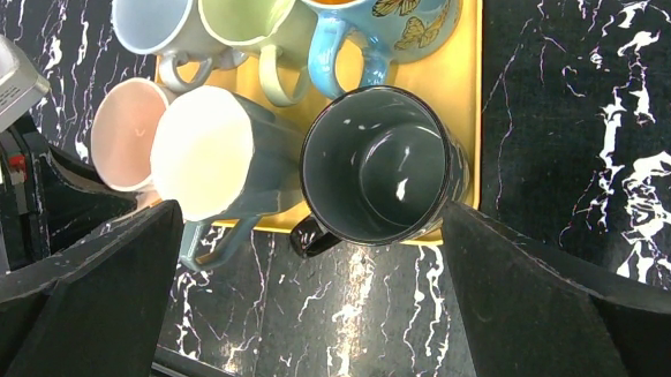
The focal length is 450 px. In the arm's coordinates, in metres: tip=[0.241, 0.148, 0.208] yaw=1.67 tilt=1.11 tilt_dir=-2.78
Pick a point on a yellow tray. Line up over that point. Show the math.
Yellow tray: pixel (445, 78)
Going straight down, the gripper lands at: (408, 218)
Gap right in the image ≈ 0.007 m
Gap up in the image ≈ 0.102 m
Image right, in the arm's axes = (cos(yaw), sin(yaw)) = (cos(1.67), sin(1.67)) = (-0.099, 0.995)
Image up, in the arm's axes = (-sin(yaw), cos(yaw)) = (-0.995, -0.099)
Move = gap right × image right + gap up × image up = 0.007 × (-0.099, 0.995) + 0.102 × (-0.995, -0.099) = (-0.102, -0.003) m
Target = tip + move = (0.241, 0.148) + (-0.102, -0.003) = (0.139, 0.145) m
Distance to move = √((-0.102)² + (-0.003)²) = 0.102 m
Lined up before the move (within 0.02 m)? 0.102 ≥ 0.02, so no
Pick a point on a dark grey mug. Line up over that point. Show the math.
Dark grey mug: pixel (384, 165)
Going straight down, the gripper lands at: (408, 218)
Gap right in the image ≈ -0.040 m
Gap up in the image ≈ 0.042 m
Image right, in the arm's axes = (cos(yaw), sin(yaw)) = (cos(1.67), sin(1.67)) = (-0.099, 0.995)
Image up, in the arm's axes = (-sin(yaw), cos(yaw)) = (-0.995, -0.099)
Move = gap right × image right + gap up × image up = -0.040 × (-0.099, 0.995) + 0.042 × (-0.995, -0.099) = (-0.038, -0.044) m
Target = tip + move = (0.241, 0.148) + (-0.038, -0.044) = (0.203, 0.104) m
Distance to move = √((-0.038)² + (-0.044)²) = 0.058 m
Lined up before the move (within 0.02 m)? 0.058 ≥ 0.02, so no
